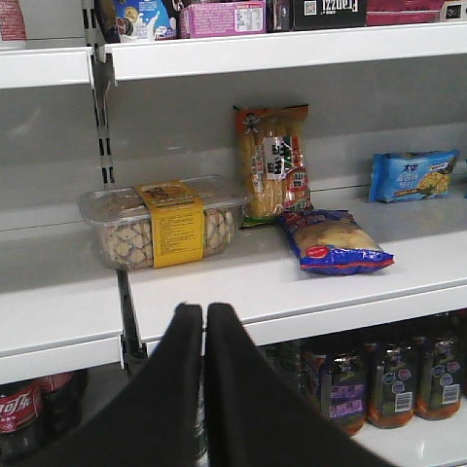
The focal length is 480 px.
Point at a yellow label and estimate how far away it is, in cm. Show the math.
Pixel: (176, 208)
Edge pixels: (152, 226), (202, 214)
Apparent span = sqrt((202 - 152)**2 + (226 - 214)**2) = 51 px
Actual span ~ 7.0 cm
Depth = focal length * actual span / apparent span = 480 * 7.0 / 51 = 65.9 cm
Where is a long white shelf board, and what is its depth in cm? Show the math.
Pixel: (184, 57)
Edge pixels: (310, 31), (312, 64)
Apparent span = sqrt((312 - 310)**2 + (64 - 31)**2) = 33 px
Actual span ~ 3.1 cm
Depth = focal length * actual span / apparent span = 480 * 3.1 / 33 = 45.1 cm
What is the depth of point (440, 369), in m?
0.719
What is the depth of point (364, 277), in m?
0.619
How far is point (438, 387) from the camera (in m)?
0.733
